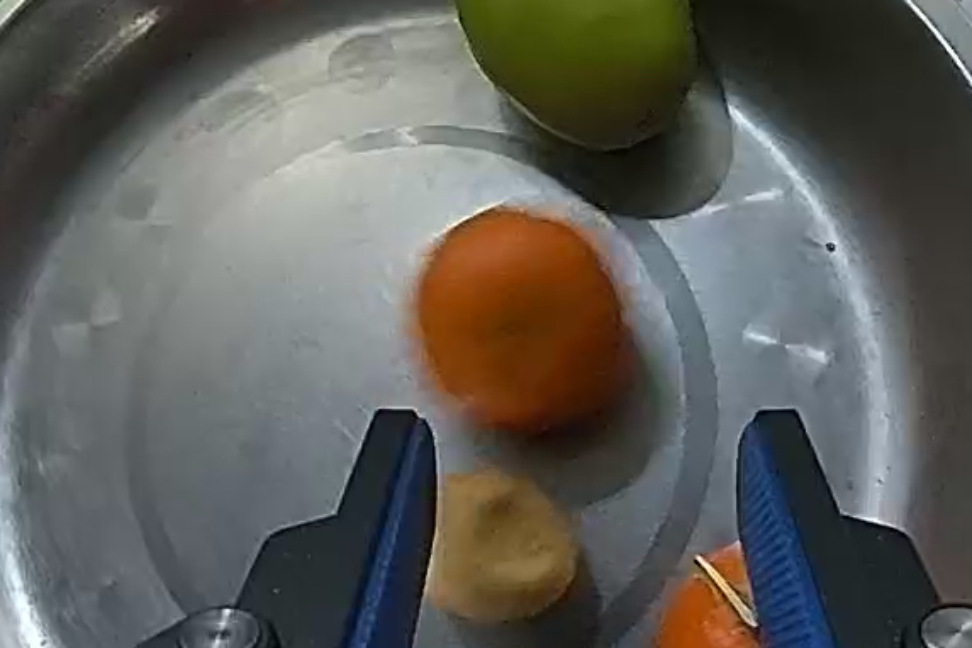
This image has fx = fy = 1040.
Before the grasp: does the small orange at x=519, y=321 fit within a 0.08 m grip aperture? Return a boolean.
true
